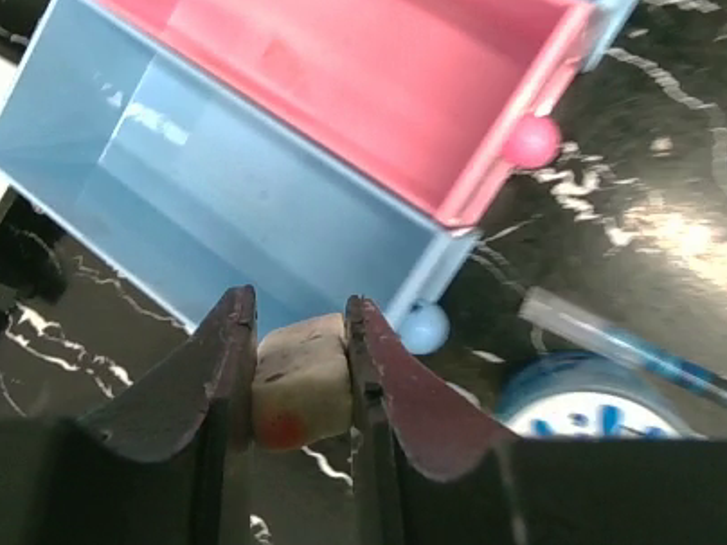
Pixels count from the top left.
Judging by depth only, is the surface at x=324, y=491 nearer to the viewer than the surface at x=393, y=475?
No
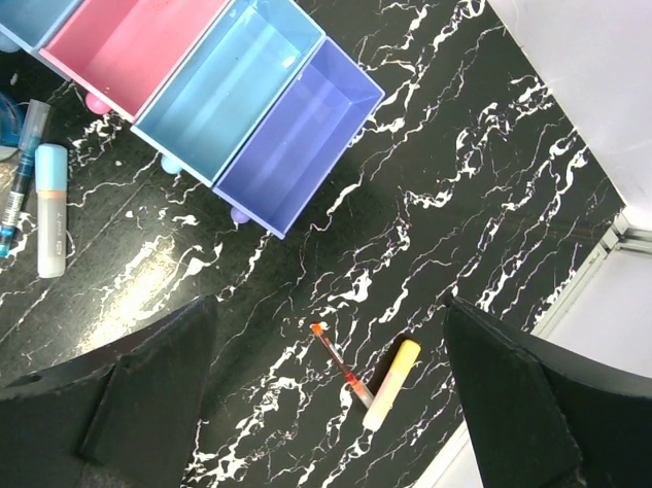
Judging by depth only, is the surface at x=416, y=198 nearer to the viewer than the surface at x=269, y=20?
No
